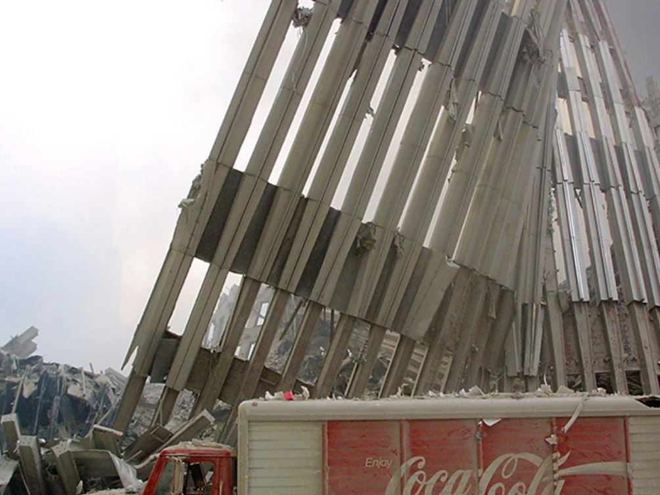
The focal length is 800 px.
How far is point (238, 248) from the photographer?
48.0 feet

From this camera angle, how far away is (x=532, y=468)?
30.2 ft

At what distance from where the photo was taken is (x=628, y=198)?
75.6ft

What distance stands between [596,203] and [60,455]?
51.5 ft

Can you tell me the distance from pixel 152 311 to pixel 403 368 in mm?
5758

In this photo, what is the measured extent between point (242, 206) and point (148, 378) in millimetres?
3756

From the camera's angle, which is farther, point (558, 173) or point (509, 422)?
point (558, 173)

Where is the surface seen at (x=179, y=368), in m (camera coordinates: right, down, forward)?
(-2.66, 2.15, 14.41)

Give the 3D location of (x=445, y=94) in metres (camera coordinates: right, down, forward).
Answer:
(2.43, -3.20, 16.89)

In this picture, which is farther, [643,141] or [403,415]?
[643,141]

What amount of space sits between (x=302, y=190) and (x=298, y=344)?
2926 mm

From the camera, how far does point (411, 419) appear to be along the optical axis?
30.3 ft

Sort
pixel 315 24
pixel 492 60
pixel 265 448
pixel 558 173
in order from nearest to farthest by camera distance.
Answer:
pixel 265 448 < pixel 315 24 < pixel 492 60 < pixel 558 173

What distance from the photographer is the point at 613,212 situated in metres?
22.4

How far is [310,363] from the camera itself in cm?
2785

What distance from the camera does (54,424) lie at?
72.0 ft

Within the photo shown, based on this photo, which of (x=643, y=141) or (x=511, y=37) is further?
(x=643, y=141)

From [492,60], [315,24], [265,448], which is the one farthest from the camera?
[492,60]

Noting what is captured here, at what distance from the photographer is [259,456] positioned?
9.20 meters

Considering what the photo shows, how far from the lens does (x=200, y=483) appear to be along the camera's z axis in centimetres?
929

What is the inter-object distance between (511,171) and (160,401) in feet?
31.7

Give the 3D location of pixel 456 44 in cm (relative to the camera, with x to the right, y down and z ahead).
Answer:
(269, -430, 1704)

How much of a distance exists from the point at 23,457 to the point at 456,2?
1225 centimetres
